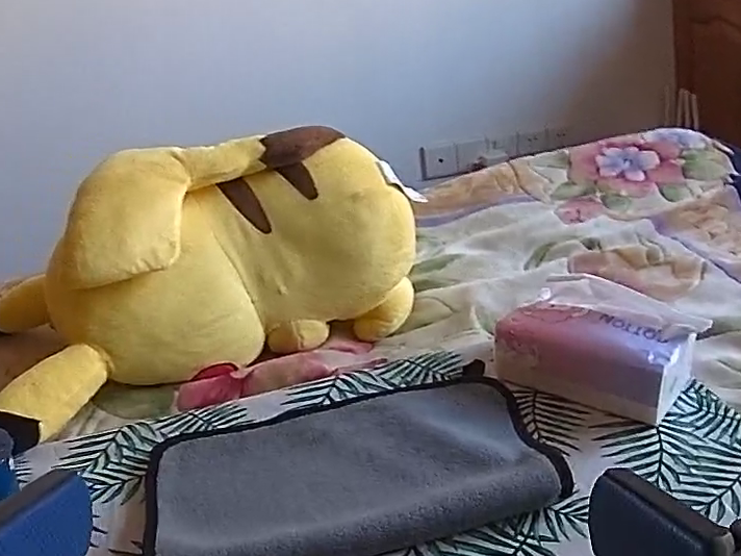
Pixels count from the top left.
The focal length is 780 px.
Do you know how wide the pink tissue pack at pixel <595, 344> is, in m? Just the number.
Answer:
0.10
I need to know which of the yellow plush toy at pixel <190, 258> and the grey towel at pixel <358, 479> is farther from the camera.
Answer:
yellow plush toy
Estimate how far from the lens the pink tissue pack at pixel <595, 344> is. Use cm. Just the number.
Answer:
60
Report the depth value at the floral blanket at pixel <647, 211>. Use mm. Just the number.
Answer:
1003
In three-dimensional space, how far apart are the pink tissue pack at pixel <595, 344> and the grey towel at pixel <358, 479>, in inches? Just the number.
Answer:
9
